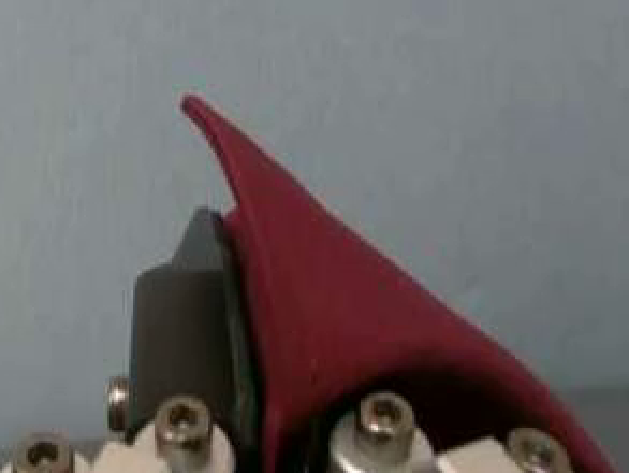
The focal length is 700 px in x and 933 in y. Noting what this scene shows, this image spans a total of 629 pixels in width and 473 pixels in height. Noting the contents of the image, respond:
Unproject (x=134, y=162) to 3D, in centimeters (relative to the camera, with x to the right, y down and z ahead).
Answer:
(-12.4, -3.8, 46.7)

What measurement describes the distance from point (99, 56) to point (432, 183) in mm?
248

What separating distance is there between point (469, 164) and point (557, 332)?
0.489 feet

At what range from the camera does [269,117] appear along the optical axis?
48.2cm

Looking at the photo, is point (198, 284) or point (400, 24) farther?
point (400, 24)

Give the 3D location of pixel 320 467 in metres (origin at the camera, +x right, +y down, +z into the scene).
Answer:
(0.001, 0.025, 0.102)

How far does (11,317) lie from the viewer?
0.48m

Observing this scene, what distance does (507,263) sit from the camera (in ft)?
1.88

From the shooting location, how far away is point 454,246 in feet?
1.83

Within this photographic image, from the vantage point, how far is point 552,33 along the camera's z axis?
1.688ft

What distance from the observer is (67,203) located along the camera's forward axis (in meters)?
0.46

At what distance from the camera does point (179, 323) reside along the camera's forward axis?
0.364 ft

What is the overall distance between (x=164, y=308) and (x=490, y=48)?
429 millimetres

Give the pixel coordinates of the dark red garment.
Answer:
[355, 312]

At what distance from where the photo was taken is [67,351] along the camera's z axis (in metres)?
0.50

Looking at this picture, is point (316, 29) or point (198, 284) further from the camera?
point (316, 29)

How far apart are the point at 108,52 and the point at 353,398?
0.37 meters
